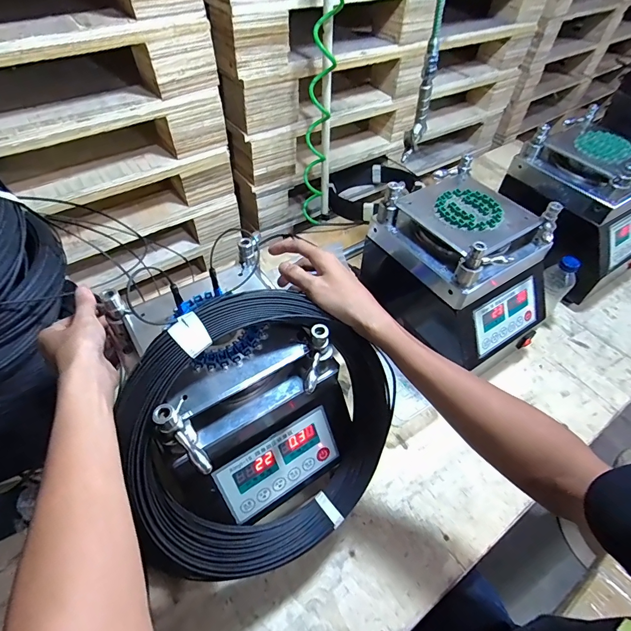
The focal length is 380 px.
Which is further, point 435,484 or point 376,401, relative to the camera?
point 435,484

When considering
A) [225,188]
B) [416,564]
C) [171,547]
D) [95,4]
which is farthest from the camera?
[225,188]

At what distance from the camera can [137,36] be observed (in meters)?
0.621

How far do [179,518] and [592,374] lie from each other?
781mm

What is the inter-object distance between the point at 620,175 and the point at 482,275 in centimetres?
36.1

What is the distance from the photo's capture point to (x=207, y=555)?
0.387 meters

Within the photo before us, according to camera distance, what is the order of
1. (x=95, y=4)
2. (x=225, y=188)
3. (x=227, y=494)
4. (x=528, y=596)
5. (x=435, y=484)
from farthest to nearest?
(x=528, y=596) > (x=225, y=188) > (x=95, y=4) > (x=435, y=484) > (x=227, y=494)

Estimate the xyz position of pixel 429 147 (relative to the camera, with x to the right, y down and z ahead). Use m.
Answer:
(0.407, -0.596, 1.336)

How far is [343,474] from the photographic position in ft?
1.577

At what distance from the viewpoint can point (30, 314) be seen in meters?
0.509

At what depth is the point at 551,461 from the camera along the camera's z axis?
0.362 m

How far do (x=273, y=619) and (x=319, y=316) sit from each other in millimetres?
402

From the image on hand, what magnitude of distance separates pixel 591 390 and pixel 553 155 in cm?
47.0

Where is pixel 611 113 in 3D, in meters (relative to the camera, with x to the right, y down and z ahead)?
(0.695, -0.474, 0.880)

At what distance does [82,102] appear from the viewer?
677mm

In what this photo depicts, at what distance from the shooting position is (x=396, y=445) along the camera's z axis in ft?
2.093

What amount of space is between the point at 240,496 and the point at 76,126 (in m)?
0.660

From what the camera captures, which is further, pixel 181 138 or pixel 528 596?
pixel 528 596

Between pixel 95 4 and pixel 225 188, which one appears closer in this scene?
pixel 95 4

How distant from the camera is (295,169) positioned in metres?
0.974

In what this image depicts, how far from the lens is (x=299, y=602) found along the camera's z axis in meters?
0.500

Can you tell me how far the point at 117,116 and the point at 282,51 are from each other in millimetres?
351

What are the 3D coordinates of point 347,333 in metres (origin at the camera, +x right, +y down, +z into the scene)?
(0.037, 0.020, 0.433)
